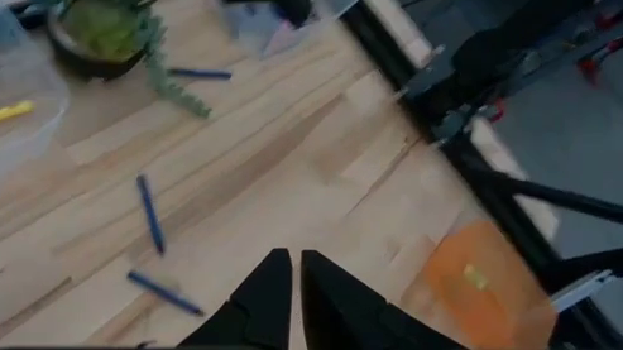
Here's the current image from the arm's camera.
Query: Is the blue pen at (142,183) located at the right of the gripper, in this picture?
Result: no
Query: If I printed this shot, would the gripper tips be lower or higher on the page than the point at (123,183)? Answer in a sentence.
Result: The gripper tips are lower in the shot.
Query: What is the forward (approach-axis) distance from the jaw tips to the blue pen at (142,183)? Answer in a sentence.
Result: Ignoring sideways offset, the blue pen at (142,183) is ahead of the fingertips along the gripper's axis by 31.7 cm.
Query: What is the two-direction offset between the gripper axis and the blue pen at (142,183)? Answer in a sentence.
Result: The sideways and vertical offset from the gripper's axis to the blue pen at (142,183) is 13.8 cm left and 7.7 cm down.
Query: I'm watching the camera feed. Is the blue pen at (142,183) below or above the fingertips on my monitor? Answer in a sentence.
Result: In the 2D image, the blue pen at (142,183) is above the fingertips.
